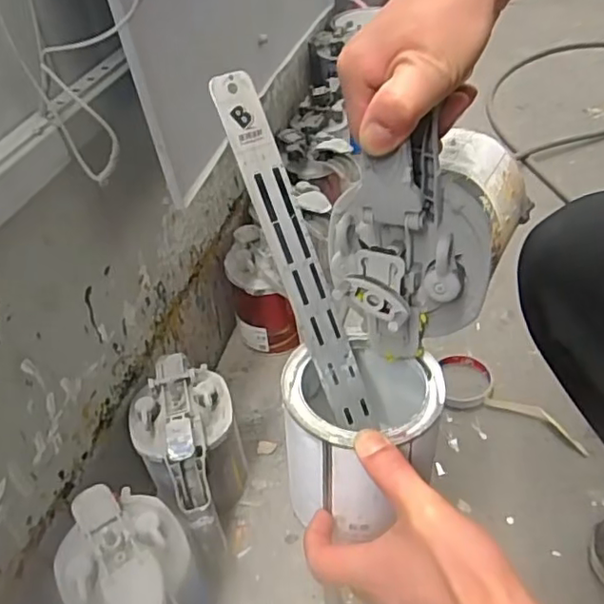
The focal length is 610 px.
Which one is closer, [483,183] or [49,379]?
[483,183]

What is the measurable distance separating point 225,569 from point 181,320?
0.30 m

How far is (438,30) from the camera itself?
1.002 ft

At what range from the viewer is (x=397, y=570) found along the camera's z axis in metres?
0.34

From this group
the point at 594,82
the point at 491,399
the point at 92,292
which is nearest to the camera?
the point at 92,292

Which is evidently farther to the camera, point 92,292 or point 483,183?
point 92,292

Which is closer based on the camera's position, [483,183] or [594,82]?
[483,183]

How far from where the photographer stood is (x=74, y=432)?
57.7 cm

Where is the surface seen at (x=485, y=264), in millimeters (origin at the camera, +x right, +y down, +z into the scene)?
(115, -23, 380)

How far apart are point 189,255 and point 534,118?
964 millimetres

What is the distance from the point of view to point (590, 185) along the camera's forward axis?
1.21m

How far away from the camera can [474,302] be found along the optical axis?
0.39m

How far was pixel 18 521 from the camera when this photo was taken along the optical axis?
0.51m

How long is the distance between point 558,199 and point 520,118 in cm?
31.7

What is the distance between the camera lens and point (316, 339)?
1.408 ft

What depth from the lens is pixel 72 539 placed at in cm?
54.3

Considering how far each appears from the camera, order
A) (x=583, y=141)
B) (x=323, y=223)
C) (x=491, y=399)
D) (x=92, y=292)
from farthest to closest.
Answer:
(x=583, y=141), (x=323, y=223), (x=491, y=399), (x=92, y=292)

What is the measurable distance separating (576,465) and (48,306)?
0.61 metres

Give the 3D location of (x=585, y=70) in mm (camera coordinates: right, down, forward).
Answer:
(733, -598, 1580)

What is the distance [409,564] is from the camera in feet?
1.09

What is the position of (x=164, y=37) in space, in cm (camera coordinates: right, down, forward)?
(-13.0, -24.9, 57.7)

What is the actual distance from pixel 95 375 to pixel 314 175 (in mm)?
561
